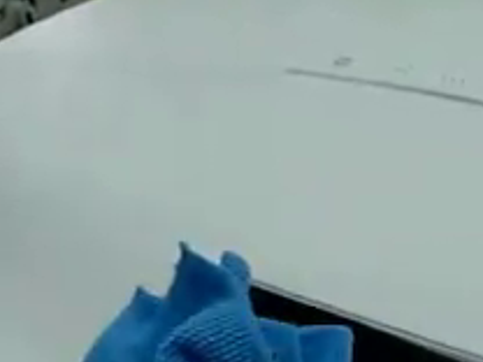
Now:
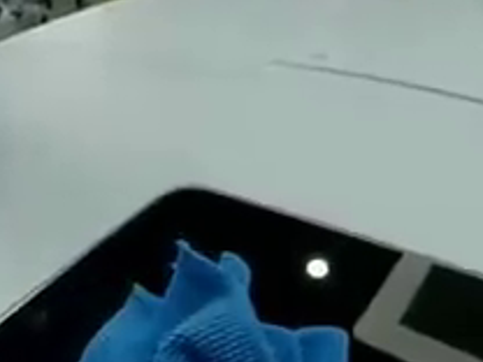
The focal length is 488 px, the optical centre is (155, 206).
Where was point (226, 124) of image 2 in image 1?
[236, 161]
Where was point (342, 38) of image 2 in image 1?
[354, 36]
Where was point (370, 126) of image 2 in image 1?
[407, 157]
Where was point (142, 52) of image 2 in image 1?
[130, 62]
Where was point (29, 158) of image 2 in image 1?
[4, 216]
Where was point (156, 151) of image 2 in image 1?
[155, 205]
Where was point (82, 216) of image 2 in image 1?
[69, 305]
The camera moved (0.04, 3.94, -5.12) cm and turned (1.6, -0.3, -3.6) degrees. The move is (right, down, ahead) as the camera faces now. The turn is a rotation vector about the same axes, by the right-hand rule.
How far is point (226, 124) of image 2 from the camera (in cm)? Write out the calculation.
Same point in image 1: (236, 161)
Lens distortion: small
Corrected for the turn = (236, 161) rotated by (-1.6, 0.3, 3.6) degrees = (241, 180)
Parallax in y = 180 - 124 = 56 px
Pixels from centre = 180 - 206 = -26 px
Depth = (focal length × move down - pixels from centre × move ahead) / parallax = (488 × 3.94 - (-26) × (-5.12)) / 56 = (1922.72 - 133.12) / 56 = 1789.6 / 56 = 32.0 cm
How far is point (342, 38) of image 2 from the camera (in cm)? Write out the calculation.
Same point in image 1: (354, 36)
Lens distortion: too large to triangulate
Estimated depth ≈ 44.6 cm
